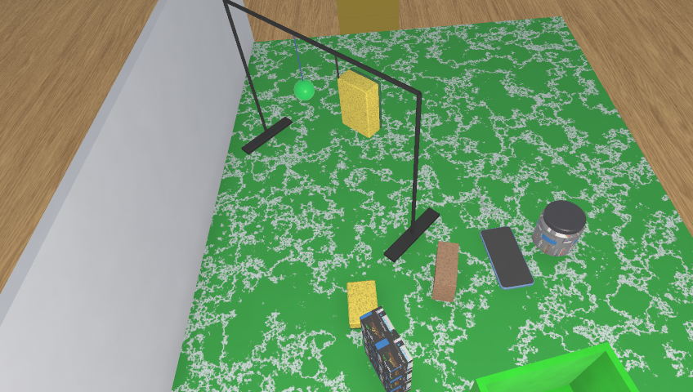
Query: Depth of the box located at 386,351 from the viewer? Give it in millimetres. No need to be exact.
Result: Somewhere near 643mm.
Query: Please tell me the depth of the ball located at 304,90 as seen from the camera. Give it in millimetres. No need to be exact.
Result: The ball located at 304,90 sits about 876mm away.
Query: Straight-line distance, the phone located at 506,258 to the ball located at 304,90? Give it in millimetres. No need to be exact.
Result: Around 539mm.
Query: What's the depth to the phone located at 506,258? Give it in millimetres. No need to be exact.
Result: 896mm from the camera.
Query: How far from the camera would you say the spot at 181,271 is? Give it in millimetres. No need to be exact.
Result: Approximately 866mm.
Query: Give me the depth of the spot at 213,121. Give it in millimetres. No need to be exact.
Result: Around 1091mm.
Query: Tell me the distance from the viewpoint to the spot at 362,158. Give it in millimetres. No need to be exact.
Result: Depth: 1120mm.
